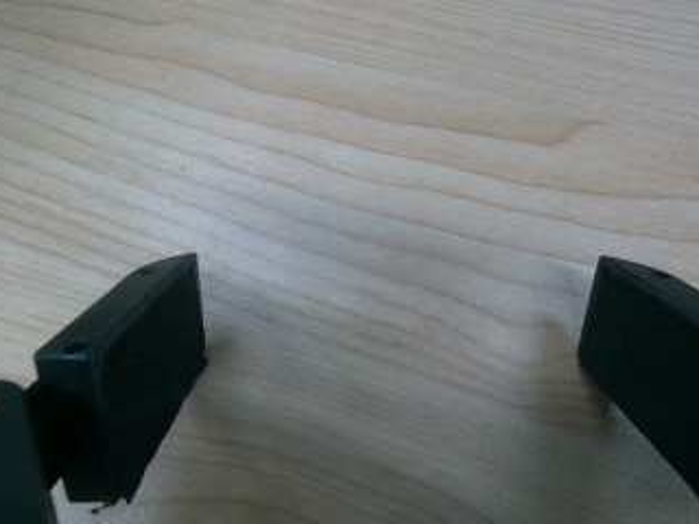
At what distance from the camera does the spot at pixel 510,387 appear, in meters? Tell me briefly.
Its depth is about 0.098 m.
What is the depth value of the spot at pixel 75,62, in meters? Tell me briefly.
0.143 m.
The spot at pixel 287,481 and the spot at pixel 129,256: which one is nearer to the camera? Tell me briefly.
the spot at pixel 287,481
